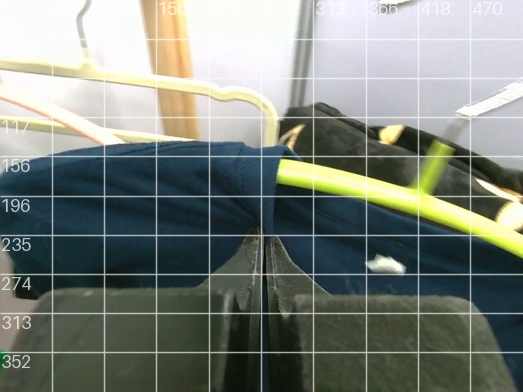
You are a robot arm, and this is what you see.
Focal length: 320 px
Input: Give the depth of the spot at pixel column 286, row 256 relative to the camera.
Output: Around 10.8 centimeters.
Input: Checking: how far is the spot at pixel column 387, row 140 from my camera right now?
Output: Around 57.0 centimeters.
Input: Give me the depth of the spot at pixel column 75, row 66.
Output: Around 27.3 centimeters.
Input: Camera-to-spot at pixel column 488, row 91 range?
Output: Around 52.3 centimeters.
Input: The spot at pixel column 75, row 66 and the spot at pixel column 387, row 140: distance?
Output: Around 48.3 centimeters.
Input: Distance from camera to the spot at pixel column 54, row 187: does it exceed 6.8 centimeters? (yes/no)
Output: Yes.
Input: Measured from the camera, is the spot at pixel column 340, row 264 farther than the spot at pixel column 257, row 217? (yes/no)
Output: Yes.
